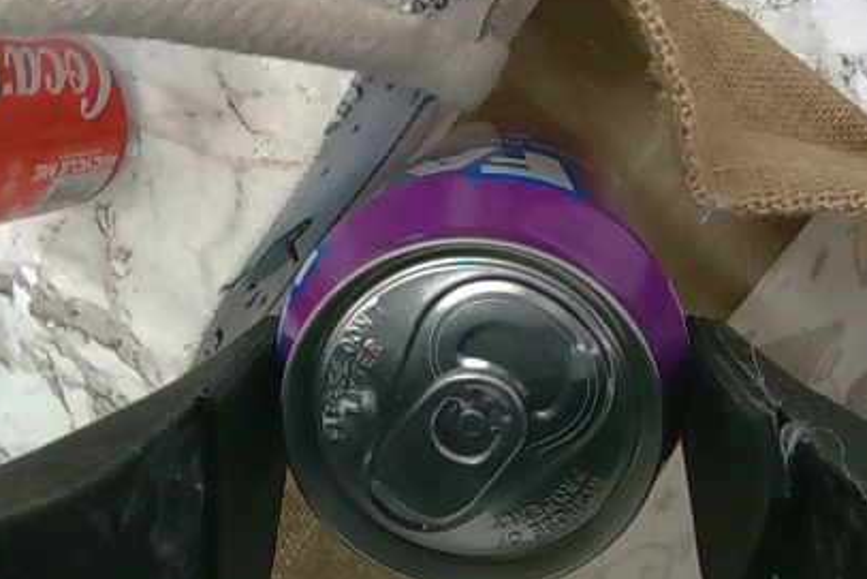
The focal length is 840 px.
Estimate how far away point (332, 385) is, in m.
0.117
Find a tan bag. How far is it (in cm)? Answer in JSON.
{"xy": [731, 144], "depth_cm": 15.2}
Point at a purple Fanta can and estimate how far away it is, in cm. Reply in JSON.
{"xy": [485, 330], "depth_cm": 11.5}
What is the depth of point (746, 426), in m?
0.101
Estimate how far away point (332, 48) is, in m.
0.120
